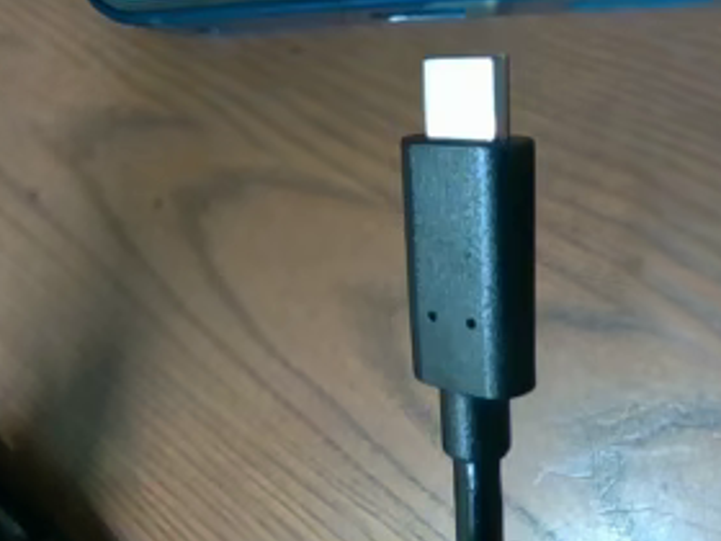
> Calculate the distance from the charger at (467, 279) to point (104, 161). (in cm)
36.5 cm
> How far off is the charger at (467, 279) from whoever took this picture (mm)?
78 mm
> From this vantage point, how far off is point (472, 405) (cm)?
8.1 cm
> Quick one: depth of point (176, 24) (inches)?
3.0 in
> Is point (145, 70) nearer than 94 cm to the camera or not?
yep
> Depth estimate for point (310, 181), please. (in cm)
33.4 cm
